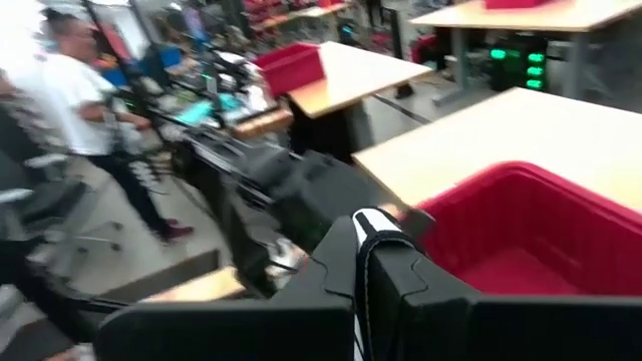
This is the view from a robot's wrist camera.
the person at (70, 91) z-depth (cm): 190.9
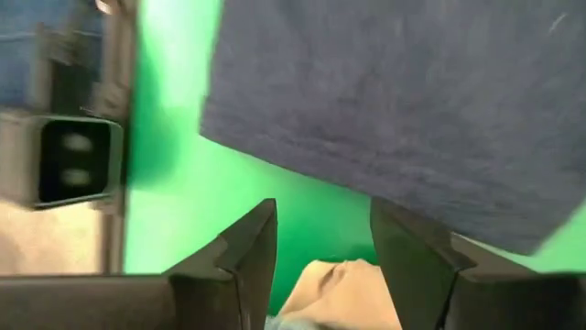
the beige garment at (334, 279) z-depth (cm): 13.9
